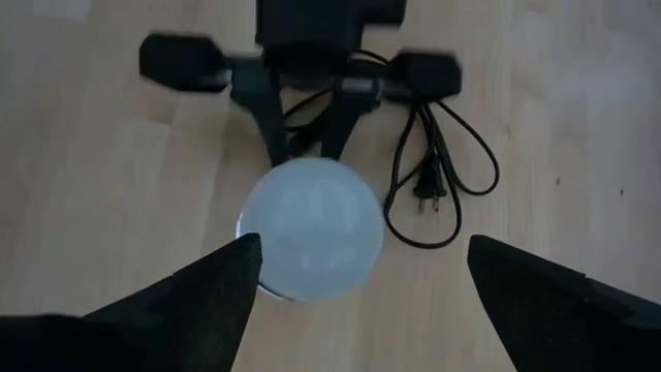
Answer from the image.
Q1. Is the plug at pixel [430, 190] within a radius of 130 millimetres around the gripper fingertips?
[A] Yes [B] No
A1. [B]

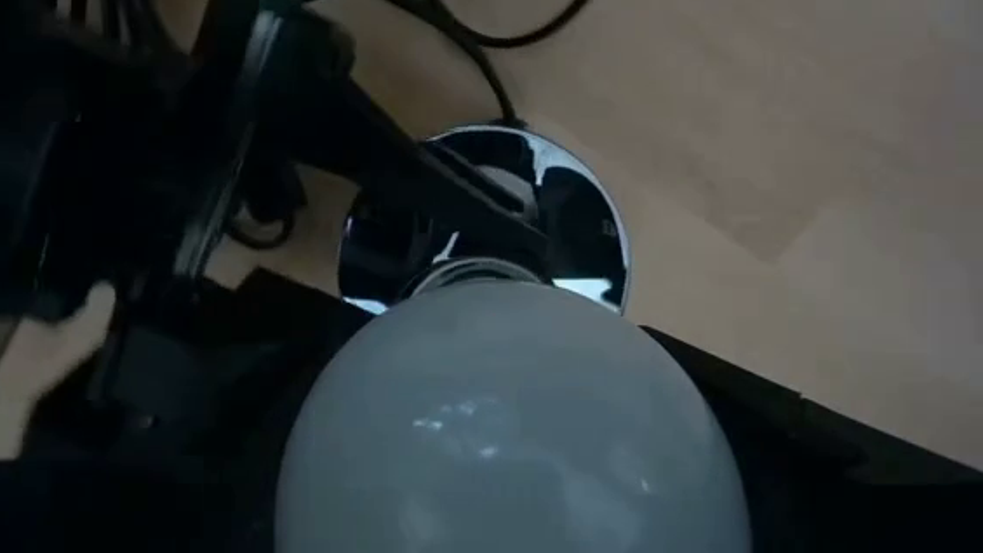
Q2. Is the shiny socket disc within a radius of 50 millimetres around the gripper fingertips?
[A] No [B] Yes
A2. [A]

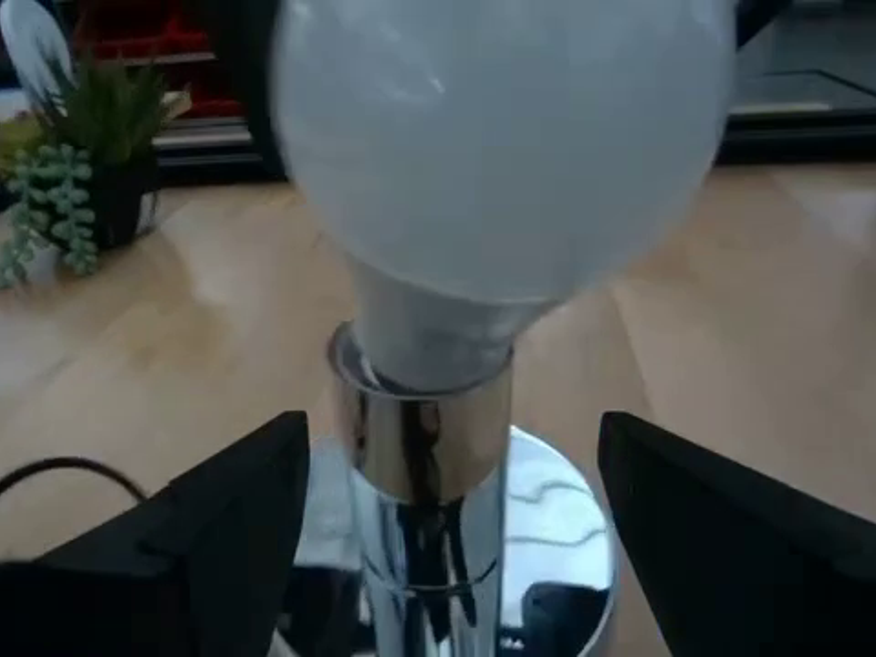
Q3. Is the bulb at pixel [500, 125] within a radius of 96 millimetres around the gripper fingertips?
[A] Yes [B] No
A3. [A]

